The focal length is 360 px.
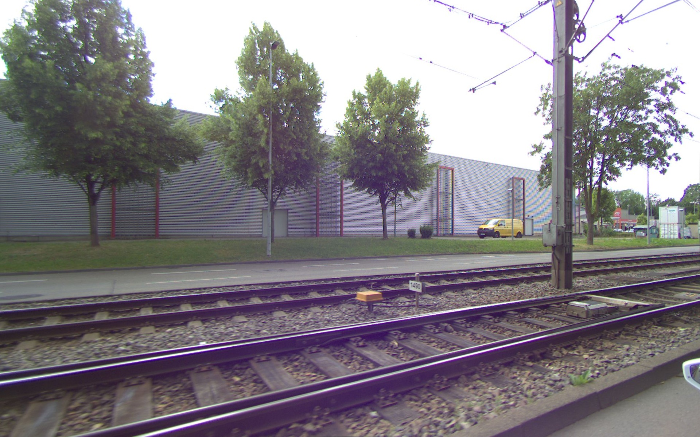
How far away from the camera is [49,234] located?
2197cm

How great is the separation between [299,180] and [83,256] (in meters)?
11.3

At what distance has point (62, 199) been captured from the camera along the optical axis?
2232 cm

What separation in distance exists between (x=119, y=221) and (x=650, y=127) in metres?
39.0

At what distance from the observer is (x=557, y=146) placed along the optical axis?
345 inches

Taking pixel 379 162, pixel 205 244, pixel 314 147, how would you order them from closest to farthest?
pixel 205 244 < pixel 314 147 < pixel 379 162

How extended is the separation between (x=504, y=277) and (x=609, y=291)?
2225mm

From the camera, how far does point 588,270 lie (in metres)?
11.4

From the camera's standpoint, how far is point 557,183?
28.6ft

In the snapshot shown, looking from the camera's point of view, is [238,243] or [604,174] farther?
[604,174]

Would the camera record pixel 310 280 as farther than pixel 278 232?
No

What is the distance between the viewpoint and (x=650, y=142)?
25871 millimetres

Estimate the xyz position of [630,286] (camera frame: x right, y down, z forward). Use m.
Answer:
(6.52, 1.47, 8.44)

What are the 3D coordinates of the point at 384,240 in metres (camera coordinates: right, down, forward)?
(2.27, 1.33, 25.61)

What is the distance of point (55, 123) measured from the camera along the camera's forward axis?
15242 mm

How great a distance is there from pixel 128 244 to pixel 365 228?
2111 cm

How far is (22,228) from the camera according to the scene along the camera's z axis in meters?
21.3

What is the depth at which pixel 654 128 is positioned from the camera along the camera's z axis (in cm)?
2708

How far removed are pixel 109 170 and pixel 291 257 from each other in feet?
30.1

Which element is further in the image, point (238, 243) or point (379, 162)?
point (379, 162)

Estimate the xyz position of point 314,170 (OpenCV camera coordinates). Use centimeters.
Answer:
(-270, -339, 2508)

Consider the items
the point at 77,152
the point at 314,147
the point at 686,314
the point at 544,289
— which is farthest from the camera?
the point at 314,147

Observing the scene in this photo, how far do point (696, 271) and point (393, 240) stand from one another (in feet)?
54.7
